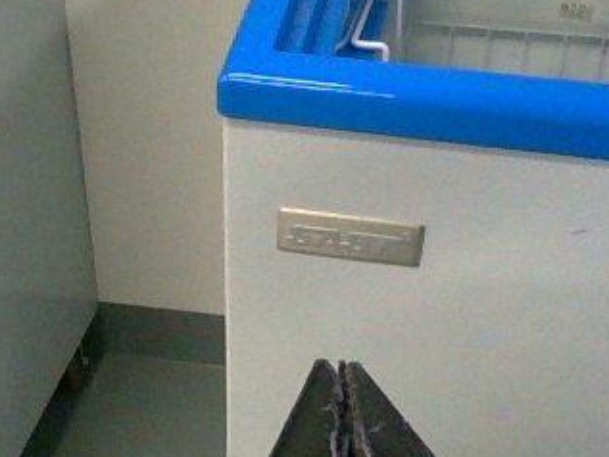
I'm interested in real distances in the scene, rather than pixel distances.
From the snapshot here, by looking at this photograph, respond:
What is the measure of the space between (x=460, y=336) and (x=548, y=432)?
7.8 centimetres

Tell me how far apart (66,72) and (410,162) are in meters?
0.711

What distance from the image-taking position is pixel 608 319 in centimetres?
37.3

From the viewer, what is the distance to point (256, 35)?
36.1 cm

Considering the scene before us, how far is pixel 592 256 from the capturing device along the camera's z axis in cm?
35.6

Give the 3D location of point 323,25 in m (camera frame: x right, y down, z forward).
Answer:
(0.010, -0.108, 0.411)

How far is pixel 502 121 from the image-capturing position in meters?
0.326

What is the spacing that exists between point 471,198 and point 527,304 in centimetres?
6.5

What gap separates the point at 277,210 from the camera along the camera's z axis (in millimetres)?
367

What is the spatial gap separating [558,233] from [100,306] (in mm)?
945

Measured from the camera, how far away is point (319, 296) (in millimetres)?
389

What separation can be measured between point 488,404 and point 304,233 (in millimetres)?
138

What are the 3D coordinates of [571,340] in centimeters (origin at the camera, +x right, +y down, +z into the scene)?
(13.0, 5.5, 38.1)

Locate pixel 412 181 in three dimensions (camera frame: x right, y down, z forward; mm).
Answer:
(48, -21, 348)

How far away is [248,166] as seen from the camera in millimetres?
357

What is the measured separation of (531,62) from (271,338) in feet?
1.830

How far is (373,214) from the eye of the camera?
360 mm

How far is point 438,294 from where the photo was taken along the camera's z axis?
0.379 metres
